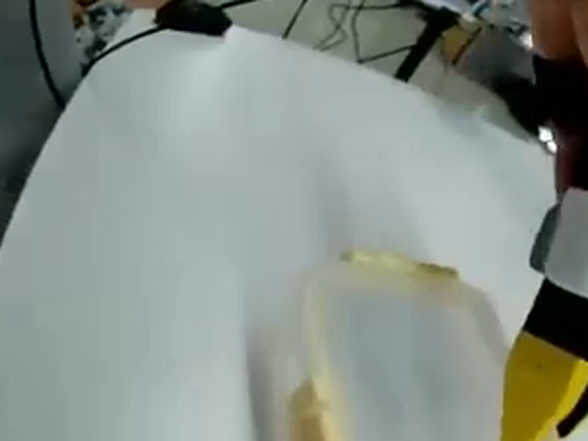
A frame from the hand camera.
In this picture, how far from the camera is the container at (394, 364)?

The container at (394, 364) has a depth from the camera of 23 cm.

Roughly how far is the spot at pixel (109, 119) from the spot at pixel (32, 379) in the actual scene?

The Euclidean distance from the spot at pixel (109, 119) to the spot at pixel (32, 379) measures 21 cm.

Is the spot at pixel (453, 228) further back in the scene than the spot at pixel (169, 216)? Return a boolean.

True

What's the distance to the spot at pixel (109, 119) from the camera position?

The distance between the lens and the spot at pixel (109, 119) is 30 cm.

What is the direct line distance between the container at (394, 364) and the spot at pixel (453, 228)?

Taking depth into account, the container at (394, 364) and the spot at pixel (453, 228) are 18 cm apart.

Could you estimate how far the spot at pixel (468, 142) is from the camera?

From the lens, the spot at pixel (468, 142) is about 56 cm away.

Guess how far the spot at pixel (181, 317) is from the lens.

Measured from the camera, the spot at pixel (181, 317) is 20 cm away.

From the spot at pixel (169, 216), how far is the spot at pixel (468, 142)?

The vector from the spot at pixel (169, 216) to the spot at pixel (468, 142) has a length of 47 cm.

